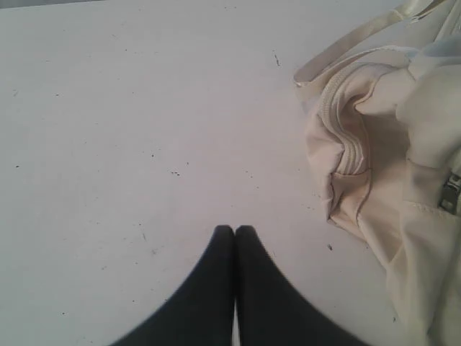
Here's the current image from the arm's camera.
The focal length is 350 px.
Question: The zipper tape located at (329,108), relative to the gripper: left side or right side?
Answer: right

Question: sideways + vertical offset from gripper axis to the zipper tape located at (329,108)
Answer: 0.062m to the right, 0.021m up

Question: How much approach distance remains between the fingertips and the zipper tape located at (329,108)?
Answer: 0.123m

